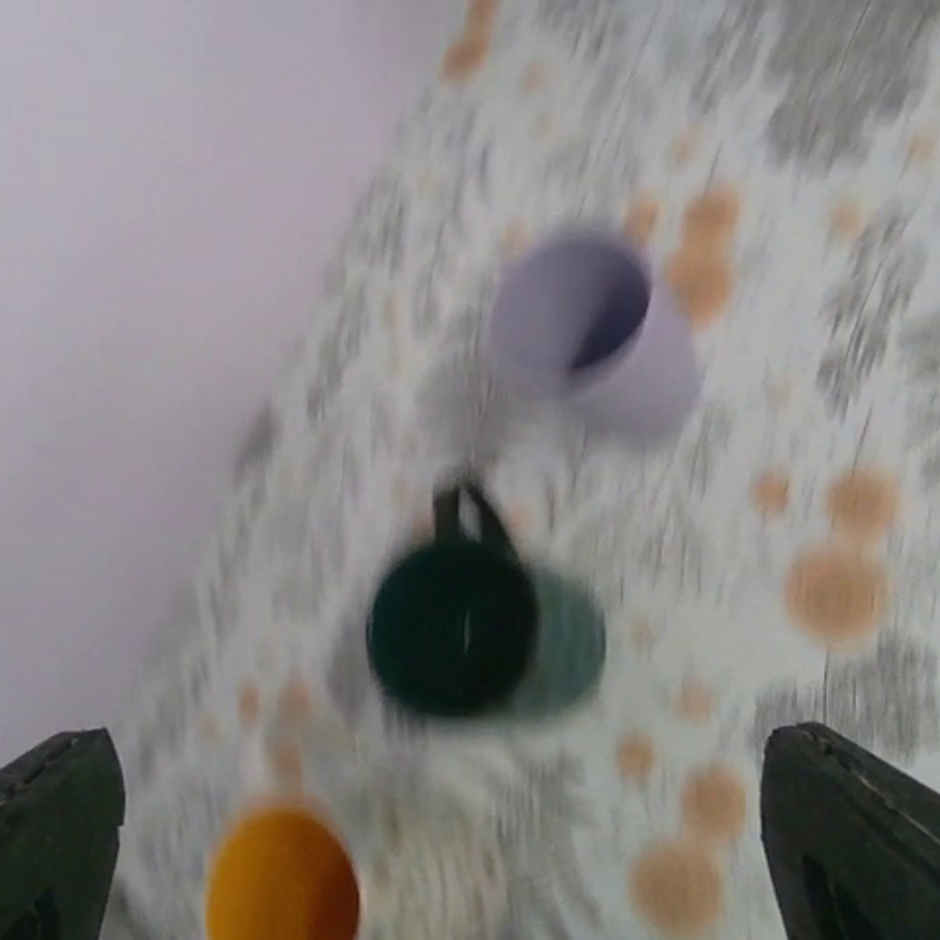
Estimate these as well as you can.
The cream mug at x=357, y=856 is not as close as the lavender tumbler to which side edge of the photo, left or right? right
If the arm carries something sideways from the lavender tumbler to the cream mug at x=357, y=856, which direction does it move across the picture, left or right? left
